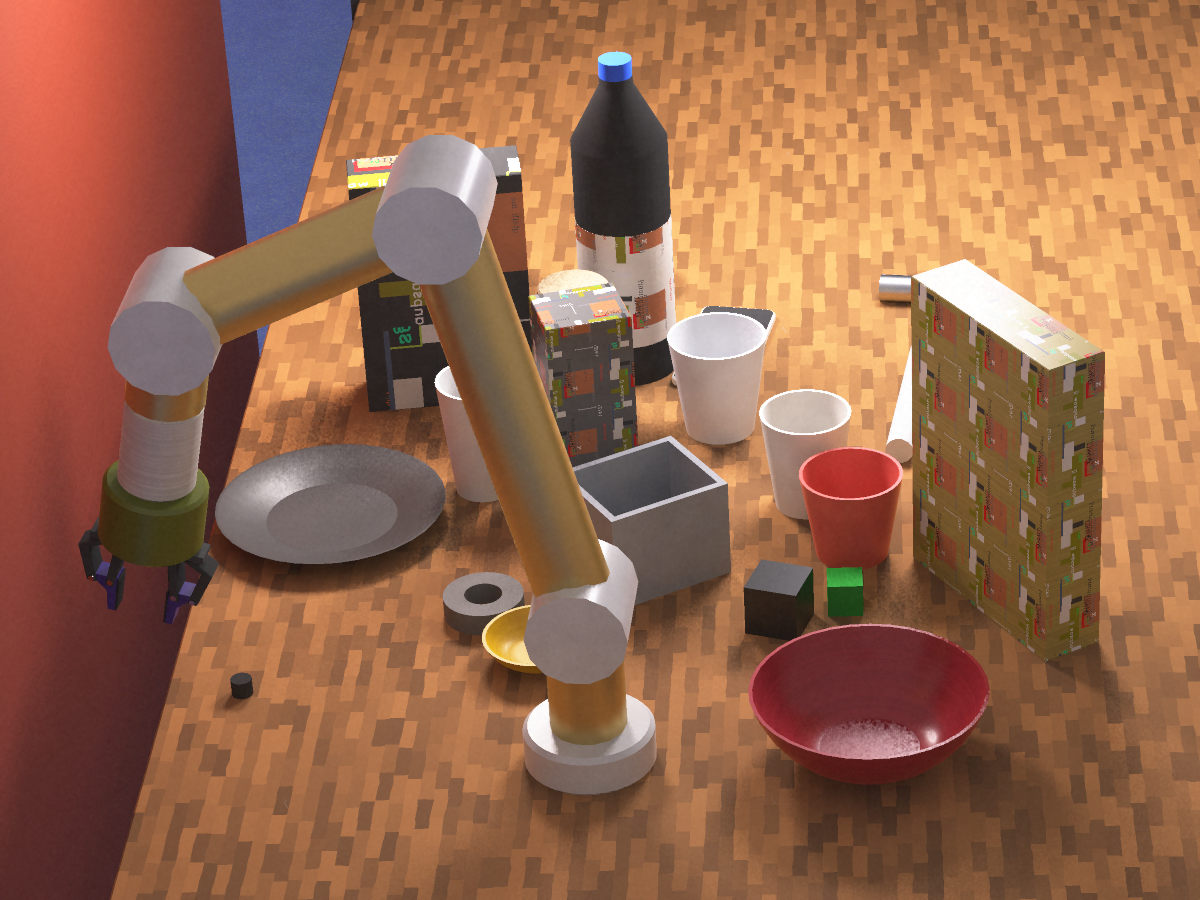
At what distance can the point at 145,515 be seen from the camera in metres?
2.746

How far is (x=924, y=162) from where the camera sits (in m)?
3.761

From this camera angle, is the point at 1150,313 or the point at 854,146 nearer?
the point at 1150,313

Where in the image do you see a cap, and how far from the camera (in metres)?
(241, 685), 2.966 metres

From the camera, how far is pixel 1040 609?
9.652 ft

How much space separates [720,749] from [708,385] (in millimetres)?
471

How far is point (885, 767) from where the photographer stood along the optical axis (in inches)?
108.90

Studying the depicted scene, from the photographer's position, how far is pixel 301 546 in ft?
10.385

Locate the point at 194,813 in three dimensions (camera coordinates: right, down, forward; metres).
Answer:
(-0.314, 0.282, 2.840)

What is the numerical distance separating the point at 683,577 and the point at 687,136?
2.889 ft

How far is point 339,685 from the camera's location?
298.3cm

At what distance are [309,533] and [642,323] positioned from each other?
0.388m

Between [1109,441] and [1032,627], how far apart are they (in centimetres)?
34.8

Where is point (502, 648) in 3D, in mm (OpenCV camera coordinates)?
(-80, 163, 3006)

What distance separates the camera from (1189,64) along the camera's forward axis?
154.91 inches

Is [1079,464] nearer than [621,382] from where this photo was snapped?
Yes

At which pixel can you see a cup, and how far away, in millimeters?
[851,504], 3047 millimeters

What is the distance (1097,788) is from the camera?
9.214 ft

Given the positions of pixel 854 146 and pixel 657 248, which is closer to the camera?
pixel 657 248
